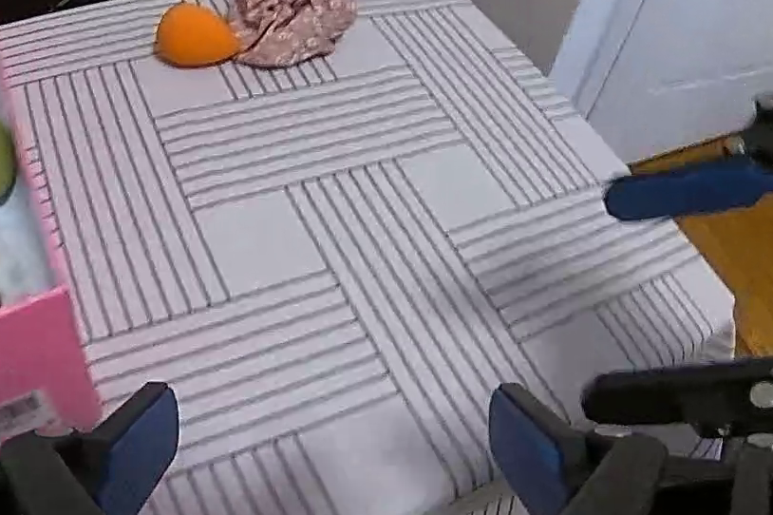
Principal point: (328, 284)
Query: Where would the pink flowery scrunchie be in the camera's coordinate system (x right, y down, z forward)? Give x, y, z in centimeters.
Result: -2.1, -14.8, 45.8
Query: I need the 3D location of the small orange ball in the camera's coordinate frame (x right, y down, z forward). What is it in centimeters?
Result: -8.2, -12.3, 43.0
